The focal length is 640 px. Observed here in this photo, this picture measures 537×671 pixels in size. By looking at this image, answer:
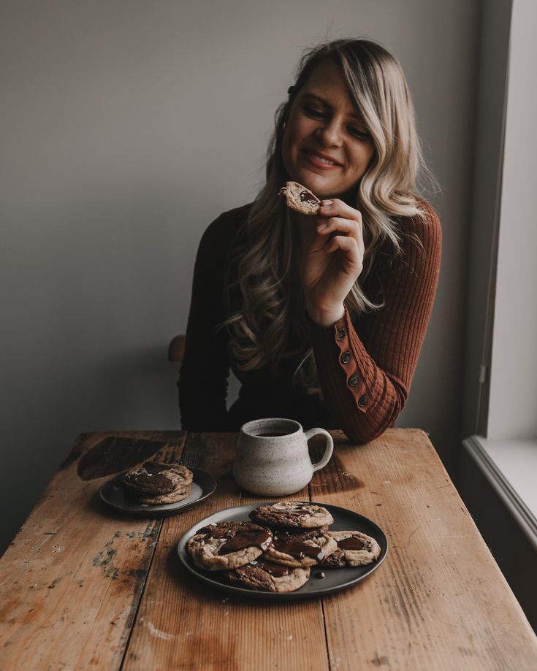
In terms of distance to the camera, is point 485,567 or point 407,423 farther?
point 407,423

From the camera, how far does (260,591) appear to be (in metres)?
0.73

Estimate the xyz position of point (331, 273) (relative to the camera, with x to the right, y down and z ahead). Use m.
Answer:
(0.12, -0.12, 1.22)

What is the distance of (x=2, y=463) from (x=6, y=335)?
0.41 metres

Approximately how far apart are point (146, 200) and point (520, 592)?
4.62 feet

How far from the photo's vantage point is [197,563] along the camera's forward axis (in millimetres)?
788

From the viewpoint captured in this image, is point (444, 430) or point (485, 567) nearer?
point (485, 567)

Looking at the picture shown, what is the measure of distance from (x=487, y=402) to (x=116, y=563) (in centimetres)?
121

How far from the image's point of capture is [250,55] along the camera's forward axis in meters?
1.80

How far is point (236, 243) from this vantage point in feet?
5.39

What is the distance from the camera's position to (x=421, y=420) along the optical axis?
6.56 ft

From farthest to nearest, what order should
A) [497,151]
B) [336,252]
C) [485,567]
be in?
[497,151]
[336,252]
[485,567]

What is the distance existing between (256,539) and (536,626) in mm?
850

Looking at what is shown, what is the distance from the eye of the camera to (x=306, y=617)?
716mm

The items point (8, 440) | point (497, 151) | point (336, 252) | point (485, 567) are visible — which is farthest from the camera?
point (8, 440)

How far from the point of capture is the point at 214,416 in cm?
168

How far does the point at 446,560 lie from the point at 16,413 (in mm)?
1537

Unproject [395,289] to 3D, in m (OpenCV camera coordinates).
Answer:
(0.28, -0.10, 1.41)

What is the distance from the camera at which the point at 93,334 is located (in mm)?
1954

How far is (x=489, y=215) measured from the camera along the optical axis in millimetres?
1716

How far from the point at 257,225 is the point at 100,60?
69 cm

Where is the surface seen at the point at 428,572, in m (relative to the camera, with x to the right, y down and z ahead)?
(0.20, 0.30, 0.81)

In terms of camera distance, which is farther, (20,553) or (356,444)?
(356,444)
